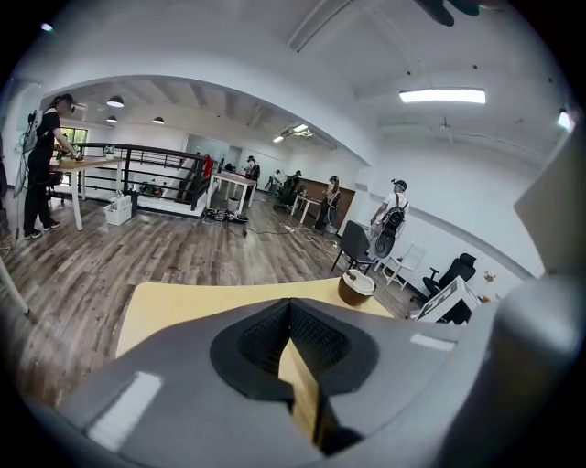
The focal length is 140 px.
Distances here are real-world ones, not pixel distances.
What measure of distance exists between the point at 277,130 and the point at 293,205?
3.30 meters

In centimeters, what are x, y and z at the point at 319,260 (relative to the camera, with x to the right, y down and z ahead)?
(47.5, 47.1, 220.1)

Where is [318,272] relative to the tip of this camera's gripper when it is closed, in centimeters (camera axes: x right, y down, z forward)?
(38.5, 51.5, 175.2)

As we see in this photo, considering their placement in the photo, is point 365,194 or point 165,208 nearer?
point 165,208

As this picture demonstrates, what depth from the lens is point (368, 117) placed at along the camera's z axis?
2.49 meters

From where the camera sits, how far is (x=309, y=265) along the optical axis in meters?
1.97

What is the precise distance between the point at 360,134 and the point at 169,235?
405.9 cm

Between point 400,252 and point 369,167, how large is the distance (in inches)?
89.25

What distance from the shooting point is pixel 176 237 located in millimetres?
1421

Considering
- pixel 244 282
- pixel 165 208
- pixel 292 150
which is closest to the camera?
pixel 244 282

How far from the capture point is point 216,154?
4863 millimetres

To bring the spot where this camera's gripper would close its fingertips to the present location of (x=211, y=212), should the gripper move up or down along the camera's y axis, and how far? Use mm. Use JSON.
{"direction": "up", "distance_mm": 415}

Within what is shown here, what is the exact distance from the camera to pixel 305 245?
2.64 meters

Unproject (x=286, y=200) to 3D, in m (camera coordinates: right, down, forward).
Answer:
(-0.140, -1.156, 4.962)

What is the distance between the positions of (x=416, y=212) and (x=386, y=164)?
4.598 feet

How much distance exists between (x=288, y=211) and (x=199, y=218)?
11.396 feet

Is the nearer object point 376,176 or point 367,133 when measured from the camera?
point 367,133

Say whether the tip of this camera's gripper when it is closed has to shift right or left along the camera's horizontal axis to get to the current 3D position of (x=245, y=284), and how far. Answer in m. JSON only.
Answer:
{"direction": "left", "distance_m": 0.419}

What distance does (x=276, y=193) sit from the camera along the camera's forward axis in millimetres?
5562

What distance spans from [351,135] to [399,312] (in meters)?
3.44

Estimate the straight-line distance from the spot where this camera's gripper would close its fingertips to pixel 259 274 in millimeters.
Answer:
1403

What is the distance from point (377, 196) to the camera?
3.15m

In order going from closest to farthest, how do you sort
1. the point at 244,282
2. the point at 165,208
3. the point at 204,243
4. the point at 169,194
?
the point at 244,282 < the point at 204,243 < the point at 165,208 < the point at 169,194

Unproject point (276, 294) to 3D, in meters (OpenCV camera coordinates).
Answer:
(-0.029, 0.138, 0.288)

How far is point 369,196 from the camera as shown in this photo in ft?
10.93

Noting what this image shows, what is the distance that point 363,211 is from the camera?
11.404 ft

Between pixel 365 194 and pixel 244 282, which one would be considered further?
pixel 365 194
